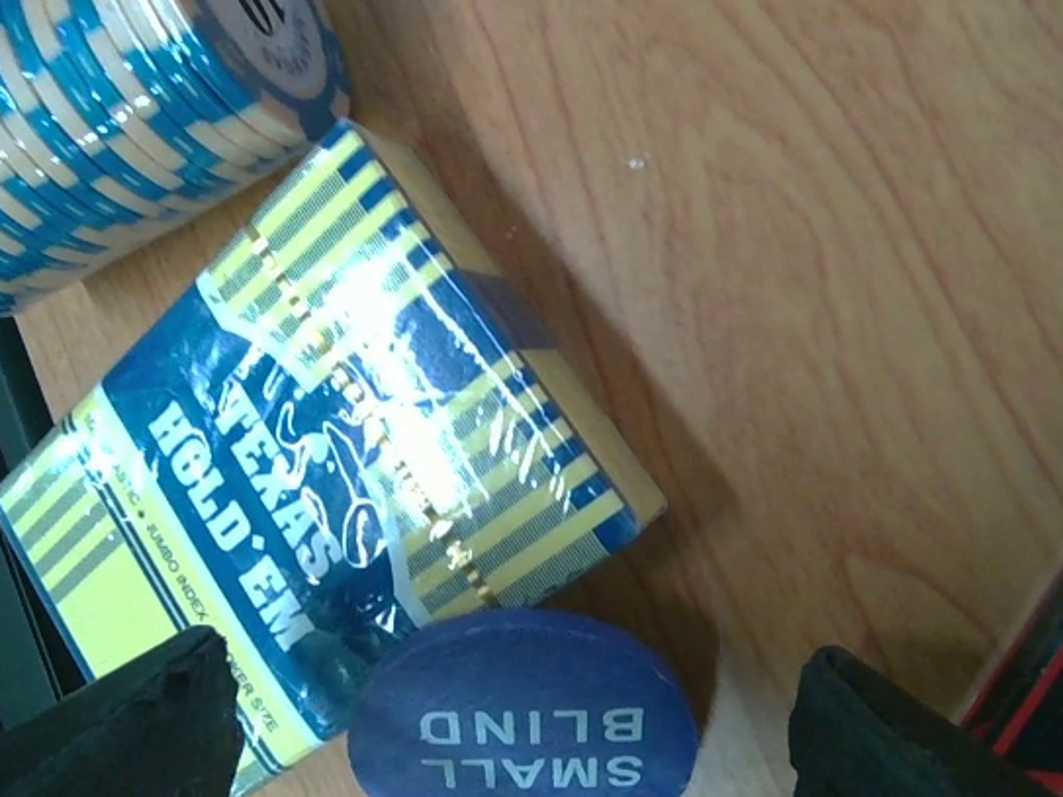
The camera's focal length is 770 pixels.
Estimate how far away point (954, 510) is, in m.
0.095
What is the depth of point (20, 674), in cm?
16.0
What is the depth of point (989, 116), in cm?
9.0
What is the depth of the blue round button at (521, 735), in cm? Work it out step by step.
True size ≈ 4.5 cm
Opposite edges: (349, 735), (697, 735)
Size in pixels = 697 − 349 = 348 px
Distance from the camera = focal length × true size ÷ size in pixels = 770 × 4.5 ÷ 348 = 10.0 cm
